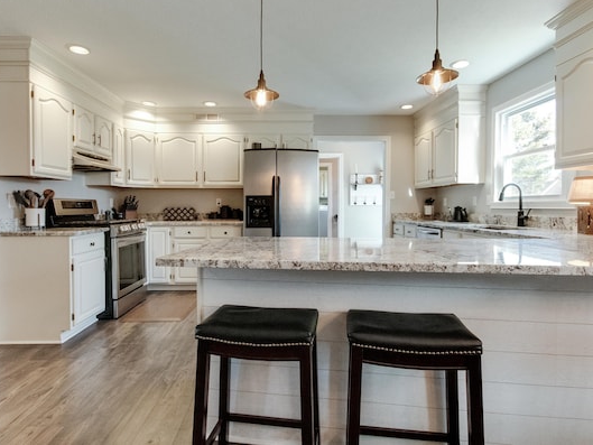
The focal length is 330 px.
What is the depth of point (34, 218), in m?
2.771
